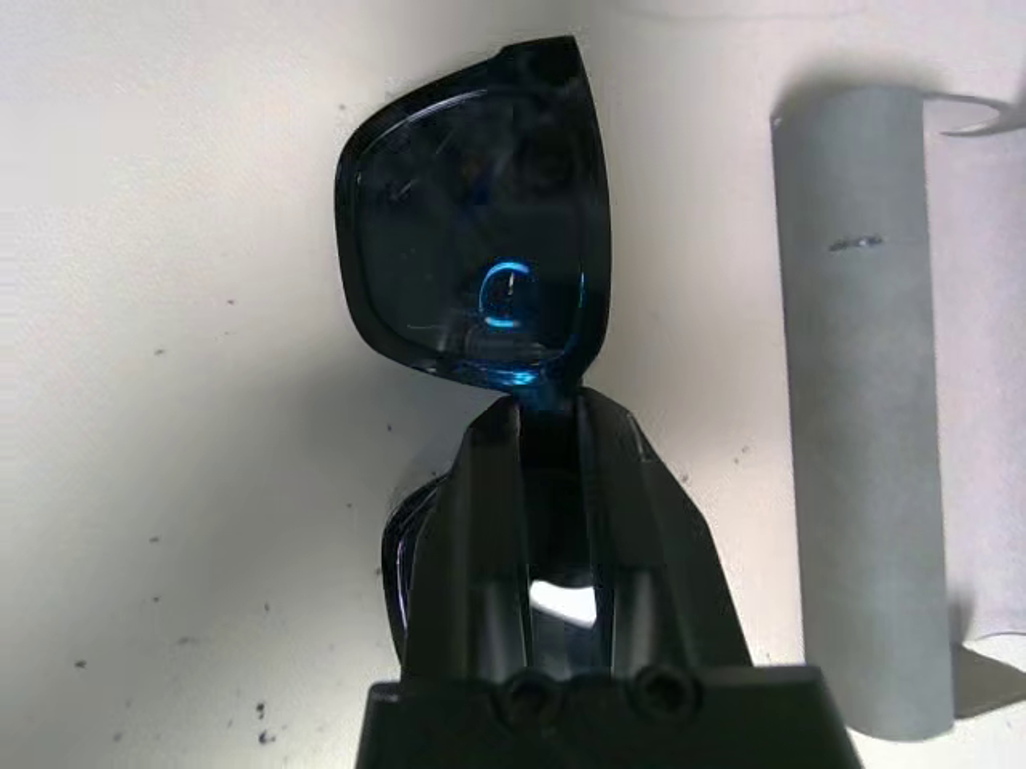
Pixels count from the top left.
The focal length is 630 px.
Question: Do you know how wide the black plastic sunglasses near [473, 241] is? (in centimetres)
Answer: 5.8

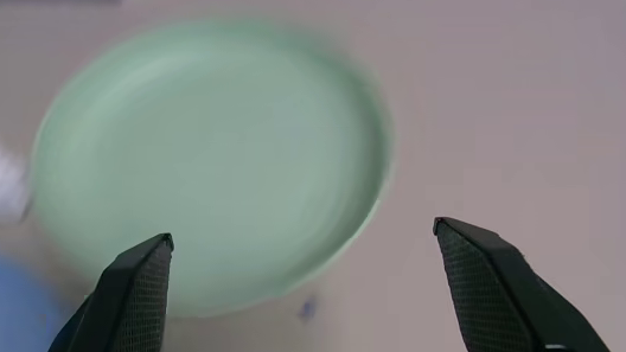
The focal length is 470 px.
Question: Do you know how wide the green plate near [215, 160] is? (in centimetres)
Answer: 18.7

